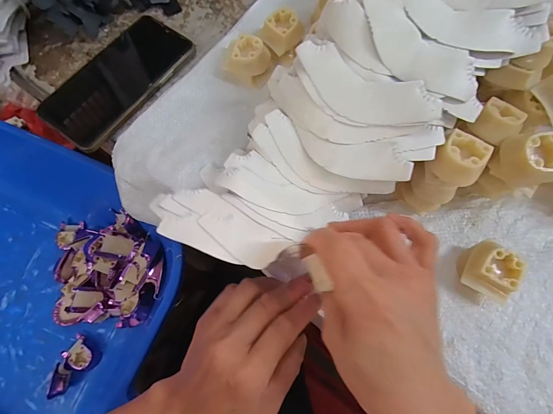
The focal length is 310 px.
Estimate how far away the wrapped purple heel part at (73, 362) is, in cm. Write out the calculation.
Edge pixels: (96, 344), (46, 395)
Actual size: about 10.8 cm
Apparent size = sqrt((96 - 46)^2 + (395 - 344)^2) = 71 px
Distance = focal length * actual size / apparent size = 310 * 10.8 / 71 = 47.2 cm
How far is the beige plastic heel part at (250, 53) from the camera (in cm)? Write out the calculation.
Edge pixels: (225, 57), (271, 57)
Actual size: about 4.8 cm
Apparent size = 271 - 225 = 46 px
Distance = focal length * actual size / apparent size = 310 * 4.8 / 46 = 32.3 cm
